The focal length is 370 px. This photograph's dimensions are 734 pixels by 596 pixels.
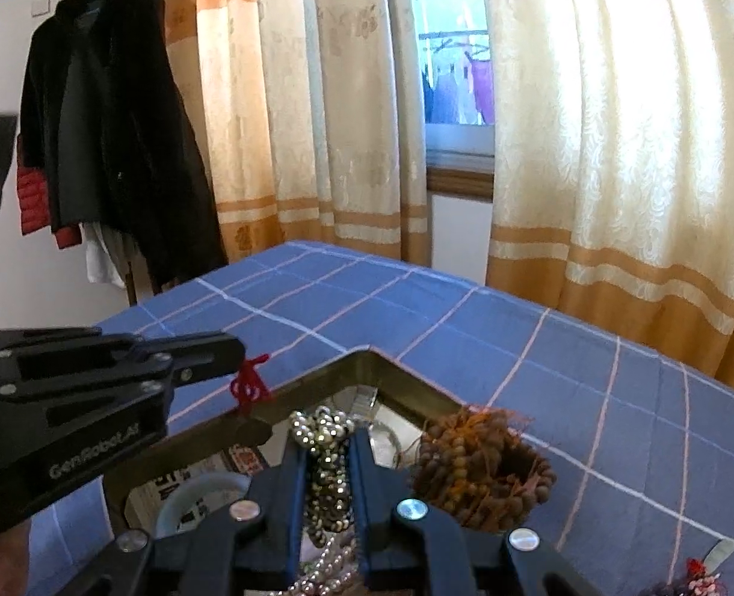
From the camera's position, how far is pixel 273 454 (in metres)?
0.214

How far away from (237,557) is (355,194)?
77.8 cm

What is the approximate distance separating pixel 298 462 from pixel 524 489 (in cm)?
9.9

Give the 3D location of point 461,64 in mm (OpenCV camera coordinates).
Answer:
(391, -917, 1198)

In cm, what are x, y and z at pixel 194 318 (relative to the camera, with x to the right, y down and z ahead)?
(-19.6, 2.0, 38.7)

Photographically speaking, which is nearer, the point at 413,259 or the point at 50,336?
the point at 50,336

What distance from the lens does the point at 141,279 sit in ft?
3.785

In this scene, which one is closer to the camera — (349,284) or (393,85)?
(349,284)

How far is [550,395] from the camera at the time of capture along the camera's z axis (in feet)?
0.862

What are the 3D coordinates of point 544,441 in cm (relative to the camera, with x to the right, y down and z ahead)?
(12.7, 9.4, 22.1)

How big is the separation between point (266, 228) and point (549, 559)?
43.94 inches

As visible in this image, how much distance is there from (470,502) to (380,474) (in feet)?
0.240

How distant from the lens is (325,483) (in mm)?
99

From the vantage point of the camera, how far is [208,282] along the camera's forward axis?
1.568 ft

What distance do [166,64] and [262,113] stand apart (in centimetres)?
32.1

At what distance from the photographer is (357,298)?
0.410 m

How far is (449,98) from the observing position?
1.293 metres

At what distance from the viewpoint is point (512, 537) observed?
0.062 meters

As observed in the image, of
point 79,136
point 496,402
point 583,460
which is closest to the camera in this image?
point 583,460

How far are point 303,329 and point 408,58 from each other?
656mm

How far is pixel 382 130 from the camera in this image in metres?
0.697

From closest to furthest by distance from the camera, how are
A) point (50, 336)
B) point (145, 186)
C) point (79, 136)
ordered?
point (50, 336), point (79, 136), point (145, 186)
